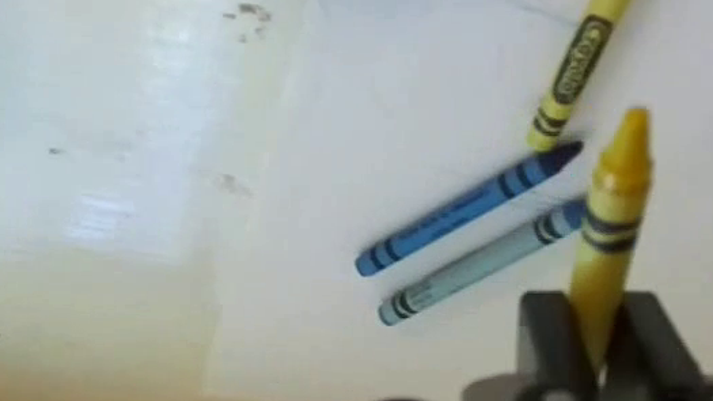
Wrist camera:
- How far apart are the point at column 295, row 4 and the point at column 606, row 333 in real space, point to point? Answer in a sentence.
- That's roughly 12.6 centimetres.
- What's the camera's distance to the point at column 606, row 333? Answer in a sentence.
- The point at column 606, row 333 sits about 15.9 centimetres away.
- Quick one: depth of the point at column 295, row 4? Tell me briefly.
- Around 24.8 centimetres.
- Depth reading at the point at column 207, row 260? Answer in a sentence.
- I'd estimate 32.8 centimetres.
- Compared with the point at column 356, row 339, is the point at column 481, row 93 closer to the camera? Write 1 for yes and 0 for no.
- 1
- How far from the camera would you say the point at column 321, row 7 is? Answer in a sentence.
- I'd say 24.9 centimetres.
